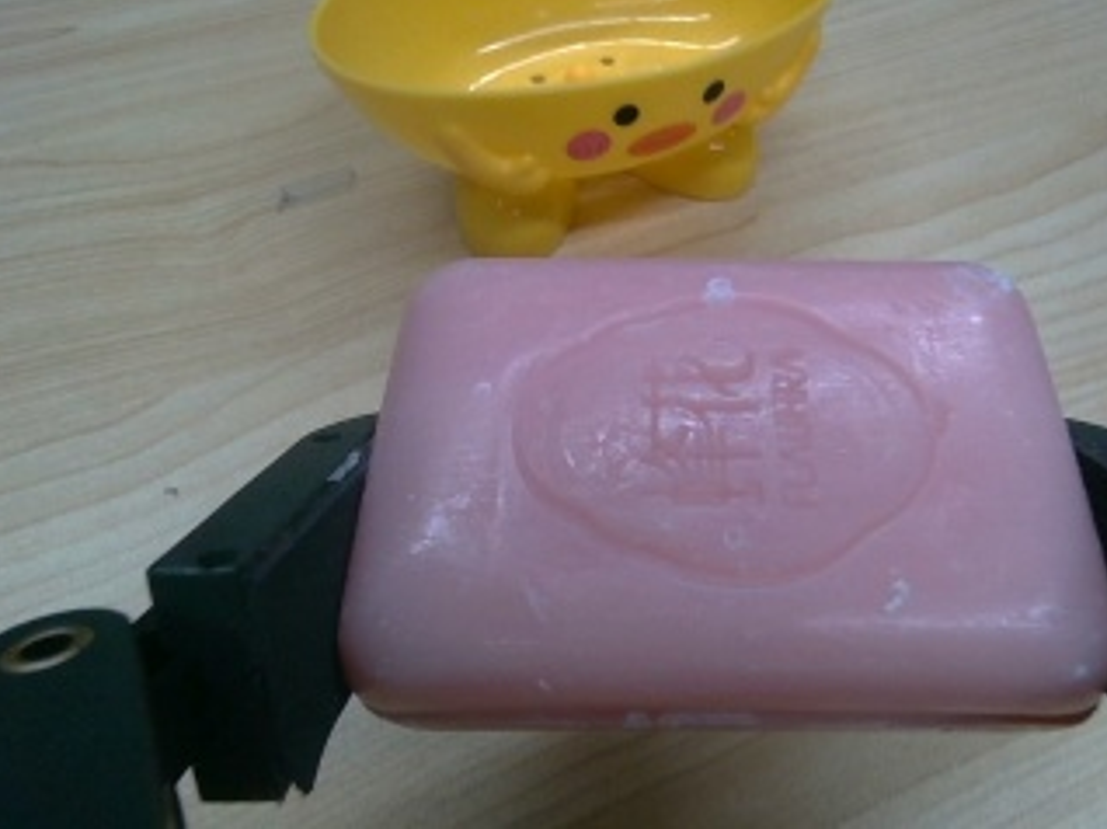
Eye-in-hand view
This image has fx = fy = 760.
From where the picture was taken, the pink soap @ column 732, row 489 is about 7.6 centimeters away.
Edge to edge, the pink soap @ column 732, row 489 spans 5.0 centimeters.
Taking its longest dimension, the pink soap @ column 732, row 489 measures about 7.3 centimeters.
